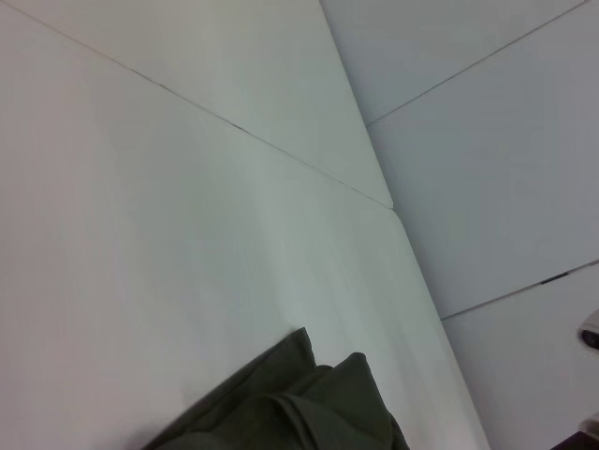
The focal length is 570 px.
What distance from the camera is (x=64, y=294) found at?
31.8 cm

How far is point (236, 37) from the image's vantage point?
708mm

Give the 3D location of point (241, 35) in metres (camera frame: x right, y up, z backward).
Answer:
(-0.066, 0.244, -0.724)

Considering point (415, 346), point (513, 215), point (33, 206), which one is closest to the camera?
point (33, 206)

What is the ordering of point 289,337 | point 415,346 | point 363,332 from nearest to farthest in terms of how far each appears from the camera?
point 289,337 < point 363,332 < point 415,346

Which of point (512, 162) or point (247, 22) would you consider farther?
point (512, 162)

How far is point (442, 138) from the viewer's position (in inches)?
39.77

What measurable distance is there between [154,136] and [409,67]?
2.345 feet

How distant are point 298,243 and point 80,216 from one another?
11.25 inches

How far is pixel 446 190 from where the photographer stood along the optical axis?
99.2 centimetres

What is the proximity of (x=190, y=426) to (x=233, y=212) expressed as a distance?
21.3 cm

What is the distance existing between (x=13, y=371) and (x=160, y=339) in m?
0.10

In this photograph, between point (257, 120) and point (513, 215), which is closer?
point (257, 120)

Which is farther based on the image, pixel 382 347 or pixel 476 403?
pixel 476 403

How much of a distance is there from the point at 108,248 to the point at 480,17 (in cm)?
86.6

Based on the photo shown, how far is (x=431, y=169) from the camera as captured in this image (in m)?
1.01

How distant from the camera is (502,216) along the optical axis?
939 mm

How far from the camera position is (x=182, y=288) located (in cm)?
40.7

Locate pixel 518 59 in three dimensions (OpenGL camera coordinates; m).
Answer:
(0.375, 0.282, -0.961)

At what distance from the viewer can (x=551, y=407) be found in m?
0.86

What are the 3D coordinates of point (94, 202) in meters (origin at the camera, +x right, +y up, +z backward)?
(-0.128, 0.017, -0.371)

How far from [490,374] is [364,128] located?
48.0 centimetres

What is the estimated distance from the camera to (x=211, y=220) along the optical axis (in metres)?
0.48
